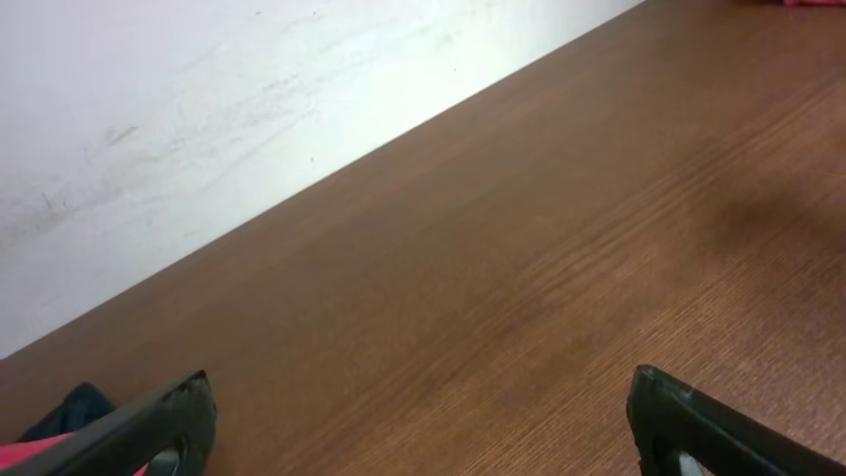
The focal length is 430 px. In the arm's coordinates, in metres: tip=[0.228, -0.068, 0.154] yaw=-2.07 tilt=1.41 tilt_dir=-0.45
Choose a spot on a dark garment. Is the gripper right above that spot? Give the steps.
Dark garment: at (86, 405)
Where the gripper would land: below the picture
Gap right in the picture ~ -0.326 m
Gap up in the picture ~ 0.140 m
Picture right, in the arm's axes = (cos(yaw), sin(yaw)) = (cos(-2.07), sin(-2.07)) = (-0.479, -0.878)
Picture up, in the arm's axes = (-sin(yaw), cos(yaw)) = (0.878, -0.479)
Move = gap right * picture right + gap up * picture up = -0.326 * (-0.479, -0.878) + 0.140 * (0.878, -0.479) = (0.279, 0.219) m
New position = tip + move = (0.228, -0.068) + (0.279, 0.219) = (0.507, 0.151) m
Length of the move = sqrt(0.279**2 + 0.219**2) = 0.355 m
Lined up (within 0.02 m)? 0.355 >= 0.02, so no
